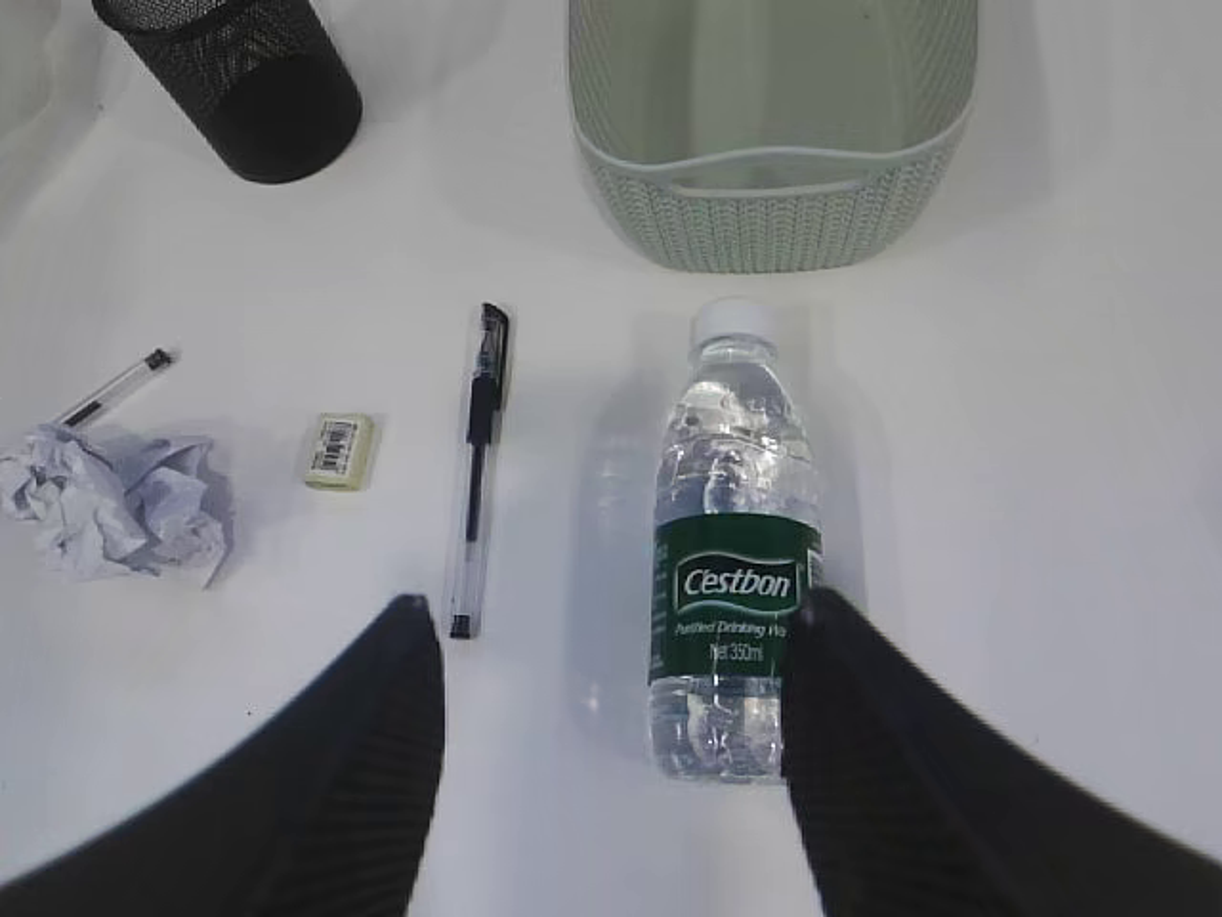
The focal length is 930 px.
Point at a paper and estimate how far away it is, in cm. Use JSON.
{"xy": [117, 507], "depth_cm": 35.5}
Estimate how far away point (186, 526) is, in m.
0.369
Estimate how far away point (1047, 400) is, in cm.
37.5
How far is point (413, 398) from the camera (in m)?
0.420
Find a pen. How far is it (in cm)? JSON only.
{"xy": [485, 405], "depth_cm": 40.5}
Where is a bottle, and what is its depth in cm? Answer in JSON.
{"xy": [736, 514], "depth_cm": 31.7}
